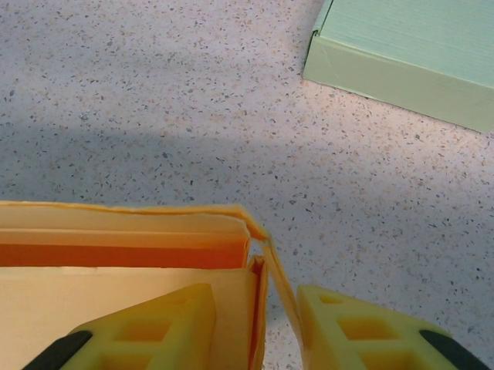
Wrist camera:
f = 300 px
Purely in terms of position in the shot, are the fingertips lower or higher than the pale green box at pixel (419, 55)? lower
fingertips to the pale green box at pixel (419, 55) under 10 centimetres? no
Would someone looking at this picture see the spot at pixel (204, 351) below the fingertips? yes
